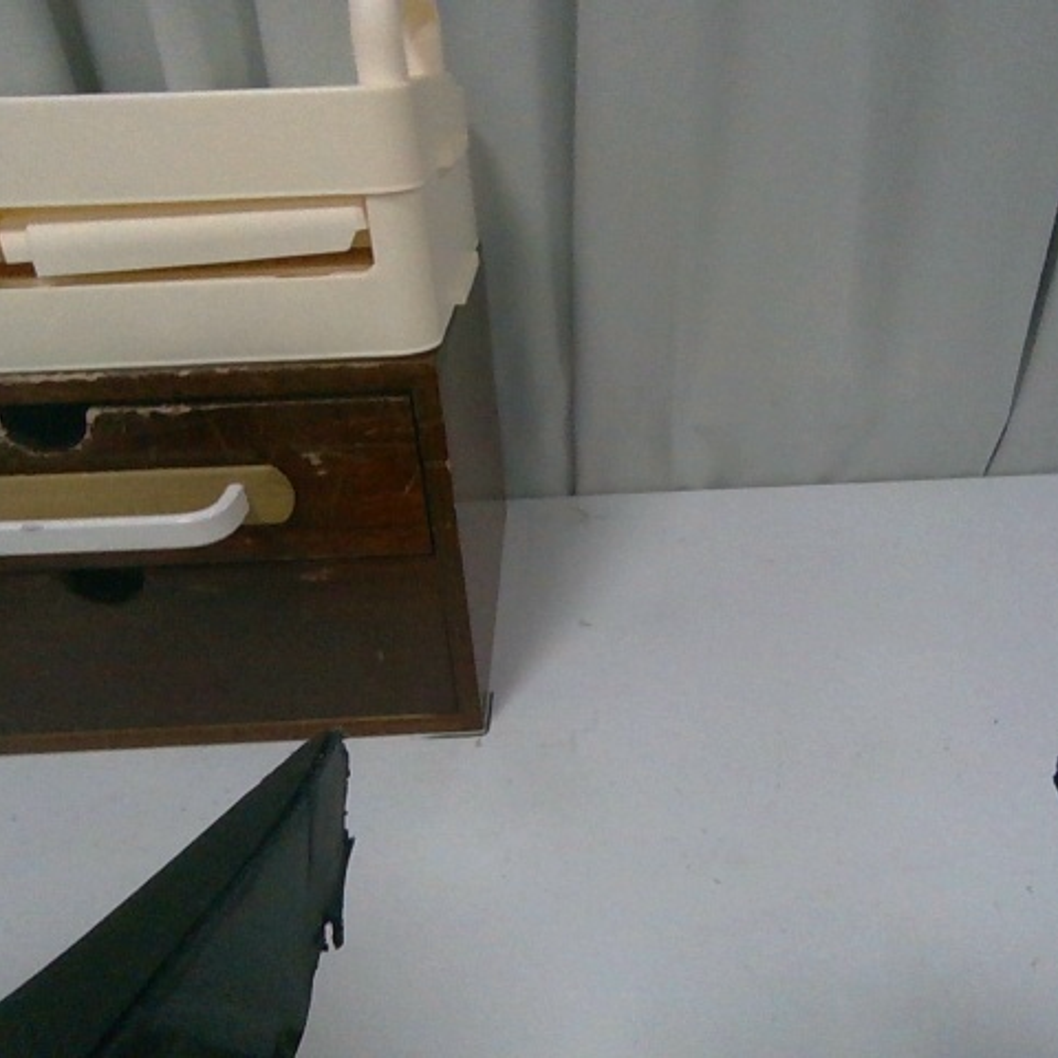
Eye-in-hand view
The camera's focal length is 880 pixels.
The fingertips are 27.7 cm off the table.
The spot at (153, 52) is 33.2 cm above the table.
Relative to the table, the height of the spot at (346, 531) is 13.9 cm.
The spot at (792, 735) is 0.0 cm above the table.
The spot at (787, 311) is 15.7 cm above the table.
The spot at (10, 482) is 17.4 cm above the table.
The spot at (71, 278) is 25.8 cm above the table.
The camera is 34.8 cm above the table.
